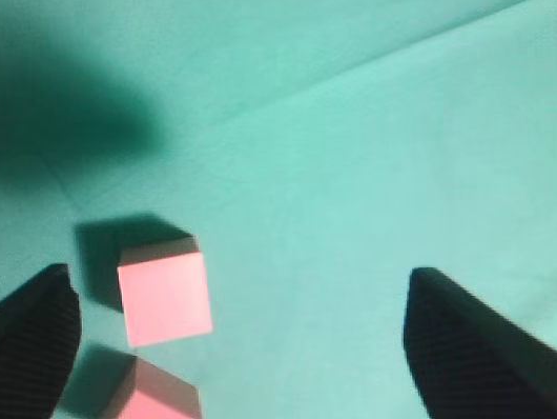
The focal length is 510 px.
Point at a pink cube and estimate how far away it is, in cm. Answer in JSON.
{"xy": [161, 276], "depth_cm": 18.5}
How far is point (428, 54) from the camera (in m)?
0.228
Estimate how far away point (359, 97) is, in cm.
22.0
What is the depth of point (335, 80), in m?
0.217
